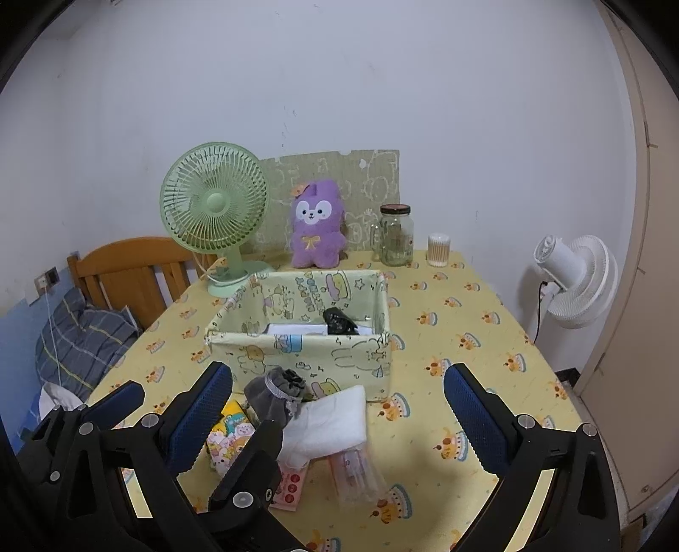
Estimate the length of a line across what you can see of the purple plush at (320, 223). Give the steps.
Real span ≈ 11.9 cm
Edges: (292, 223), (340, 223)
Span in the image = 340 − 292 = 48 px
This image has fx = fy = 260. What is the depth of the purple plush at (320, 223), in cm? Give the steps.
Distance = focal length × real span / span in the image = 260 × 11.9 / 48 = 64.5 cm
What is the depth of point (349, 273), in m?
0.368
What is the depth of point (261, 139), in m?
0.601
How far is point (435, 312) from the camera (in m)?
0.432
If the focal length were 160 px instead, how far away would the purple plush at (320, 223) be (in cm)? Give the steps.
Distance = focal length × real span / span in the image = 160 × 11.9 / 48 = 39.7 cm
